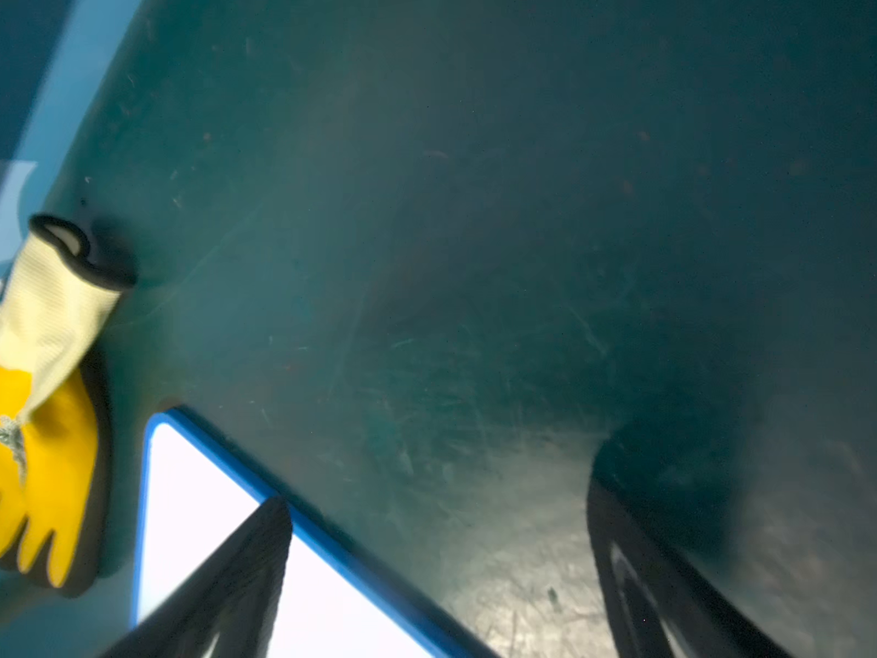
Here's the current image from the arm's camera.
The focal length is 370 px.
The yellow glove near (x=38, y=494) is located 258 millimeters from the end effector's fingertips.
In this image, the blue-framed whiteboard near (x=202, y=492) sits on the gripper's left.
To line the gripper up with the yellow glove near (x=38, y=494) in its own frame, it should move 226 millimeters left and 94 millimeters down.
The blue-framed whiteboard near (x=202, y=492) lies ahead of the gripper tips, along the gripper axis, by 61 millimeters.
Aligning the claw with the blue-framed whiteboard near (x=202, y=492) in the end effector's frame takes 112 millimeters left and 65 millimeters down.
